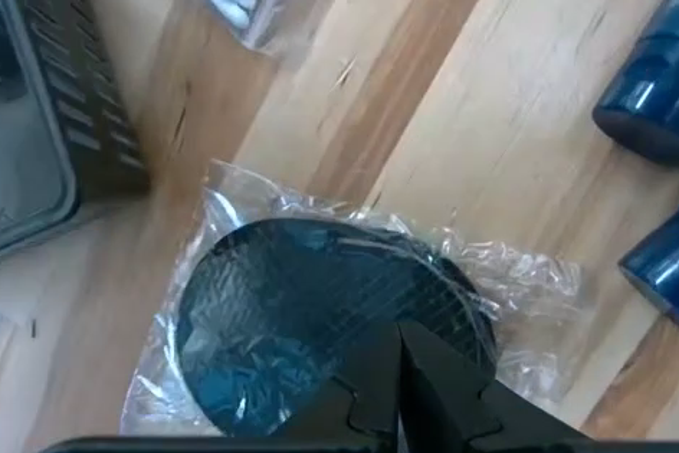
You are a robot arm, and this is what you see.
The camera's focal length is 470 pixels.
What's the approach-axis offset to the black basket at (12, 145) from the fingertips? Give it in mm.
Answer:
Approx. 72 mm.
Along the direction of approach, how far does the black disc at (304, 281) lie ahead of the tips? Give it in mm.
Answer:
35 mm or so.
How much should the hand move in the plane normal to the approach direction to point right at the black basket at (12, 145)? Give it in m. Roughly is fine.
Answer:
It's 0.13 m left and 0.04 m up in the gripper's frame.
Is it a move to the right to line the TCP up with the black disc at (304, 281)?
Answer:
No.
